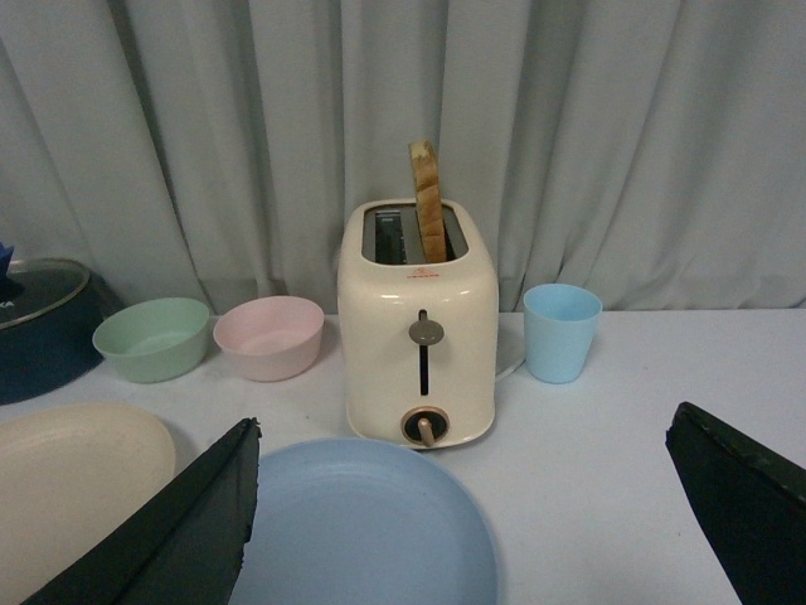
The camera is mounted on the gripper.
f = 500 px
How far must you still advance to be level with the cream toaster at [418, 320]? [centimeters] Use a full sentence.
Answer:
The cream toaster at [418, 320] lies ahead of the gripper tips, along the gripper axis, by 22.7 cm.
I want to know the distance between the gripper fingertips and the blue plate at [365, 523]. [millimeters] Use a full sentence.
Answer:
The distance from the fingertips to the blue plate at [365, 523] is 304 mm.
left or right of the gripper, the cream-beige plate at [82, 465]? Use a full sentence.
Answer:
Aligning the TCP with the cream-beige plate at [82, 465] requires a shift to the left.
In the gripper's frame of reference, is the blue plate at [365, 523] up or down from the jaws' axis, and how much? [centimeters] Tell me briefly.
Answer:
It's 25.3 cm down.
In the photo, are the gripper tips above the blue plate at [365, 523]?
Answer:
Yes.
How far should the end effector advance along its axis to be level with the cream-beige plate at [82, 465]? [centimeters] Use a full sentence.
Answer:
In the gripper's forward direction, the gap from the tips to the cream-beige plate at [82, 465] measures 22.4 cm.
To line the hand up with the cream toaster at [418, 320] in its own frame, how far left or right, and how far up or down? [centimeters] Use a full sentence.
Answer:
It's 0.2 cm right and 11.5 cm down in the gripper's frame.
